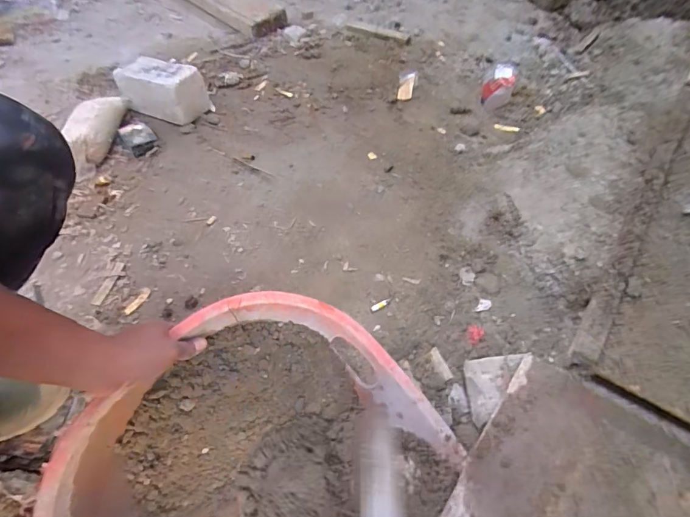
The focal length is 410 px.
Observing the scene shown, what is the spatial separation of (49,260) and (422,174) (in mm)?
766

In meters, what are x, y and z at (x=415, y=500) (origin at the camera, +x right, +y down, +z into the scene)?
(0.090, 0.307, 0.522)

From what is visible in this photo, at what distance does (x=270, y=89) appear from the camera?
1122 mm

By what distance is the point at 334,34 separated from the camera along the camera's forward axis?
4.318 ft

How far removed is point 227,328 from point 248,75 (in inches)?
33.16

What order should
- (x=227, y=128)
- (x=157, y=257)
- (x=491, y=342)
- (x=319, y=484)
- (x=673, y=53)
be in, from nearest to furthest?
1. (x=319, y=484)
2. (x=491, y=342)
3. (x=157, y=257)
4. (x=227, y=128)
5. (x=673, y=53)

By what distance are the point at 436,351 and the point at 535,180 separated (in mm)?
409

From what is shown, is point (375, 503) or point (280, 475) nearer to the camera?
point (375, 503)

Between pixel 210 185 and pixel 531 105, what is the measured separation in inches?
33.48

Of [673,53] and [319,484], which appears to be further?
[673,53]

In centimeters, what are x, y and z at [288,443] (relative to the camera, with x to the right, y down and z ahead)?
(-7.5, 24.7, 55.1)

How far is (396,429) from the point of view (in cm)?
56.8

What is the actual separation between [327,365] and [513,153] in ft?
2.080

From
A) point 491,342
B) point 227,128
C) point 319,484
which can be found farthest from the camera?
point 227,128

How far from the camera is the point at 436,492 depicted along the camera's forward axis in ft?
1.713

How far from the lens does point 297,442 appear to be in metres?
0.549

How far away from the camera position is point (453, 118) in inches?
41.60

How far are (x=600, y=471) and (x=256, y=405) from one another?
44.3 centimetres

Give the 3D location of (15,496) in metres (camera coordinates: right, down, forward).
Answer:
(-0.424, 0.307, 0.530)

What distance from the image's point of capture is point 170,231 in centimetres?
81.7

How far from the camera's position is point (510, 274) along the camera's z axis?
74.5cm

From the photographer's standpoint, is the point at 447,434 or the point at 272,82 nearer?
the point at 447,434

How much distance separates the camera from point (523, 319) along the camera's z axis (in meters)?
0.700
